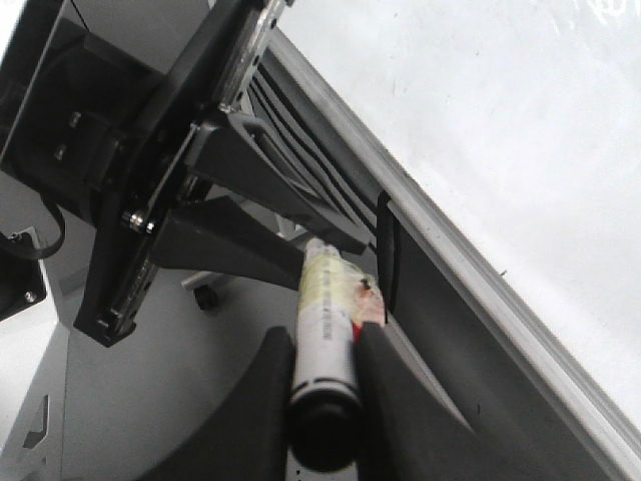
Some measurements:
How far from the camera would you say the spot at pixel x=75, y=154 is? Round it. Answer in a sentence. The camera sees the spot at pixel x=75, y=154 at a depth of 17 cm.
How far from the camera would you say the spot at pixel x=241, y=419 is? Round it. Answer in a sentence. The camera sees the spot at pixel x=241, y=419 at a depth of 7 cm.
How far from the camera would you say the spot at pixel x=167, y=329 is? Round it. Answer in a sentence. The camera sees the spot at pixel x=167, y=329 at a depth of 125 cm.
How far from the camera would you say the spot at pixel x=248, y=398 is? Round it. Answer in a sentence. The camera sees the spot at pixel x=248, y=398 at a depth of 8 cm.
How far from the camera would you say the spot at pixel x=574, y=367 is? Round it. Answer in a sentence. The camera sees the spot at pixel x=574, y=367 at a depth of 24 cm.
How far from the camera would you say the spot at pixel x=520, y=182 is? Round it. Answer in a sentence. The camera sees the spot at pixel x=520, y=182 at a depth of 26 cm.
